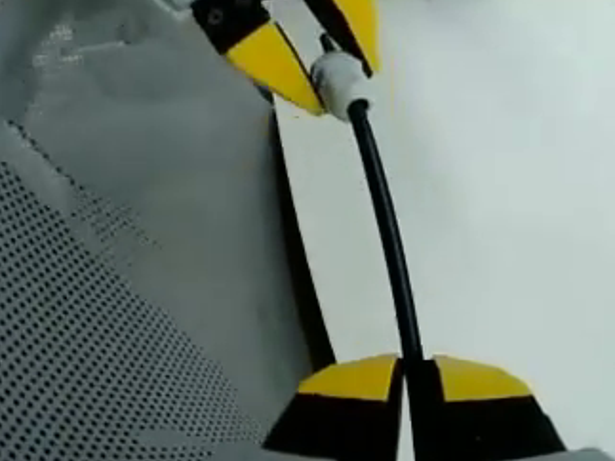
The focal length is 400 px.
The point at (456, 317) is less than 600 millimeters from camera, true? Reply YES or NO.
YES
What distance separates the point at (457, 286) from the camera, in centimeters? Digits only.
27.0
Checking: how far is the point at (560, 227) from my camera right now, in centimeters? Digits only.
28.2
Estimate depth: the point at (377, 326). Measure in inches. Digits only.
10.4
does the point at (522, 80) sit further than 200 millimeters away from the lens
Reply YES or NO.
YES
